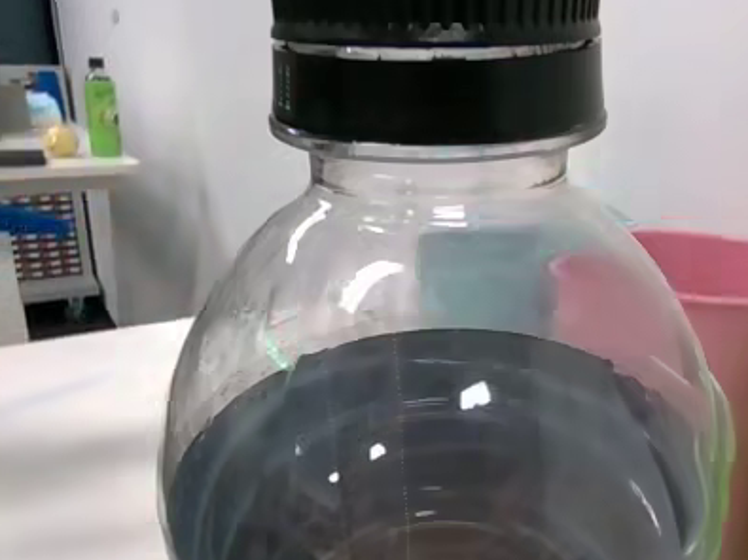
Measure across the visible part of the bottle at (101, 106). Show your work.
Actual span: about 20.6 cm
Opposite edges: (96, 57), (106, 155)
Apparent span = sqrt((106 - 96)^2 + (155 - 57)^2) = 99 px
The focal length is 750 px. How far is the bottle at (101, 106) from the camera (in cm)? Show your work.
Distance from the camera = focal length * actual span / apparent span = 750 * 20.6 / 99 = 156.1 cm
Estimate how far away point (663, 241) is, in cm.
52.0
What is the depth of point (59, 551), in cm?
52.6
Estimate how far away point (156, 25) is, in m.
1.762
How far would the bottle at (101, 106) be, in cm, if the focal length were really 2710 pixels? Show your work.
Distance from the camera = focal length * actual span / apparent span = 2710 * 20.6 / 99 = 563.9 cm
